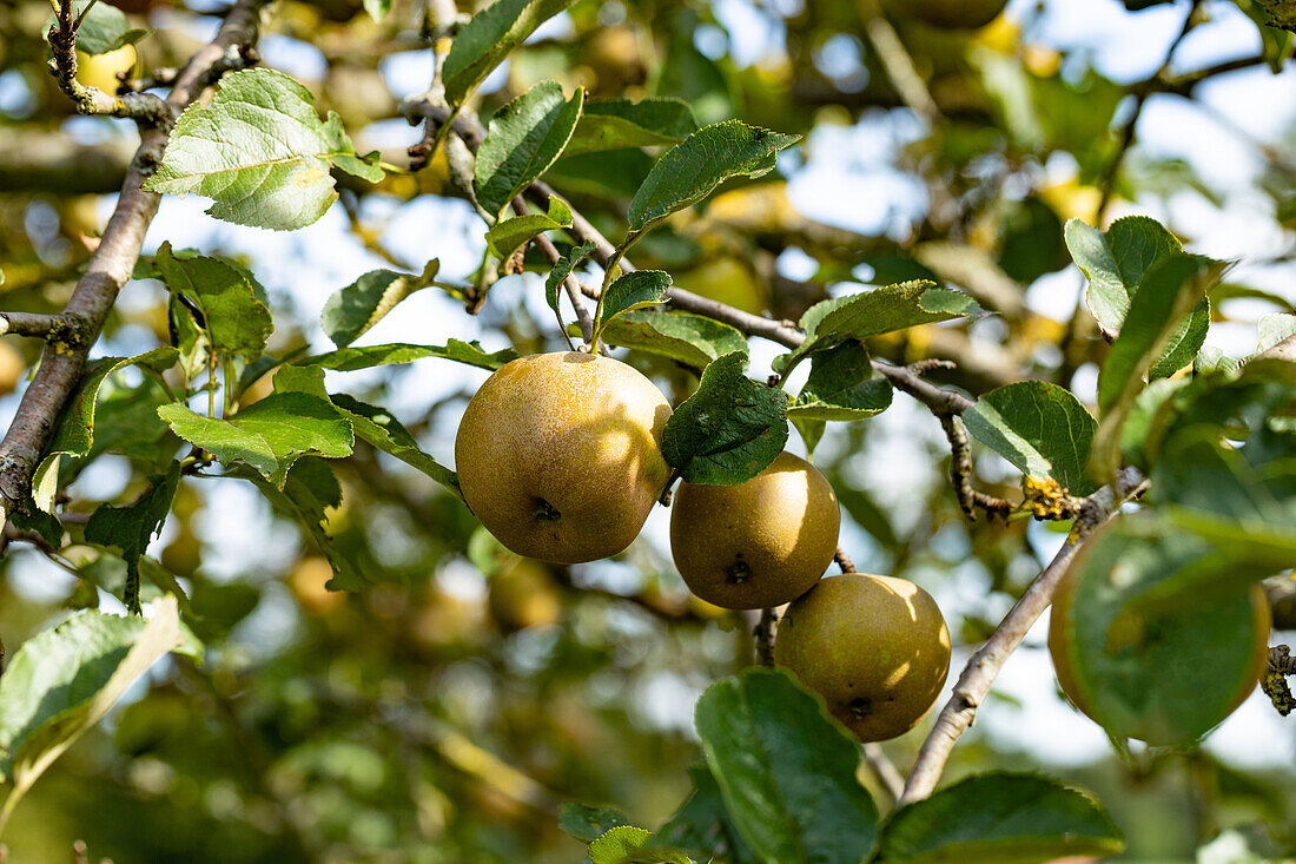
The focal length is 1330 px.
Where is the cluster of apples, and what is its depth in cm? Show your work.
Location: (723, 539)
Edge pixels: (475, 395), (941, 679)
Size in pixels = √((941 - 475)² + (679 - 395)²) = 546 px
Actual size ≈ 18.1 cm
Depth = focal length · actual size / size in pixels = 1330 · 18.1 / 546 = 44.1 cm
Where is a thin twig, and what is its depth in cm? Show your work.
Location: (1009, 640)
Edge pixels: (899, 803), (1128, 468)
Size in pixels = √((1128 - 899)² + (803 - 468)²) = 406 px
Actual size ≈ 11.6 cm
Depth = focal length · actual size / size in pixels = 1330 · 11.6 / 406 = 38.0 cm
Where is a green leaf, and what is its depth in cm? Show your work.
Location: (998, 824)
Edge pixels: (884, 829), (1110, 819)
Size in pixels = √((1110 - 884)² + (829 - 819)²) = 226 px
Actual size ≈ 5.4 cm
Depth = focal length · actual size / size in pixels = 1330 · 5.4 / 226 = 31.8 cm
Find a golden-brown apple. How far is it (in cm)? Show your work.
Location: (564, 455)
Edge pixels: (489, 528), (642, 375)
Size in pixels = √((642 - 489)² + (528 - 375)²) = 216 px
Actual size ≈ 6.7 cm
Depth = focal length · actual size / size in pixels = 1330 · 6.7 / 216 = 41.3 cm
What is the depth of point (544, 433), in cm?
40.3
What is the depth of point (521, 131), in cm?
48.8
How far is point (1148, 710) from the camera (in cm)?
31.5
